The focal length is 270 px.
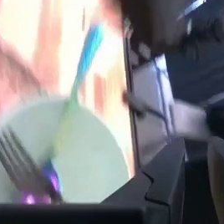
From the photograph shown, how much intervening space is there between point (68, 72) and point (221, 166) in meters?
0.350

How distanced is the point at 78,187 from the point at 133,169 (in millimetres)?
143

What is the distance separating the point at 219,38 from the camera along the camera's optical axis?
704 millimetres

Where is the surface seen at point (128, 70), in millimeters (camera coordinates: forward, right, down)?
(528, 34, -80)

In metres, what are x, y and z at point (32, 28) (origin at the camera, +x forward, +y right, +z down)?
(0.390, -0.104, -0.113)

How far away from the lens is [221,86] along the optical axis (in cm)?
214.9

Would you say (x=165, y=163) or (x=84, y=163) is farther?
(x=84, y=163)

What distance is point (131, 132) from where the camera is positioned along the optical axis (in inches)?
18.21

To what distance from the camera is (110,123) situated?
431mm

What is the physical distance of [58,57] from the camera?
0.404 metres

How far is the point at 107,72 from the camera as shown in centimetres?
47.6

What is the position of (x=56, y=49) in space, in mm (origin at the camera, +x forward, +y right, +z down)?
(408, -76, -89)

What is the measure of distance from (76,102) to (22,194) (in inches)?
3.64

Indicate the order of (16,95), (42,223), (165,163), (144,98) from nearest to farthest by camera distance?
1. (42,223)
2. (165,163)
3. (16,95)
4. (144,98)

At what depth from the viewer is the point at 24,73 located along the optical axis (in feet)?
1.145

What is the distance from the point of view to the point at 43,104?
0.261m

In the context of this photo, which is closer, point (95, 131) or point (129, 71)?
point (95, 131)

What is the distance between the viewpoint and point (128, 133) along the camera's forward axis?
1.496ft

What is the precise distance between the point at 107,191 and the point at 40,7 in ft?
0.925

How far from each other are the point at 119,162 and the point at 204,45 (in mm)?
562

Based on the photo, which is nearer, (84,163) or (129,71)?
(84,163)

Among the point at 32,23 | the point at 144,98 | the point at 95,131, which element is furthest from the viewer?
the point at 144,98

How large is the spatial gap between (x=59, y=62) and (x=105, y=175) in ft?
0.605
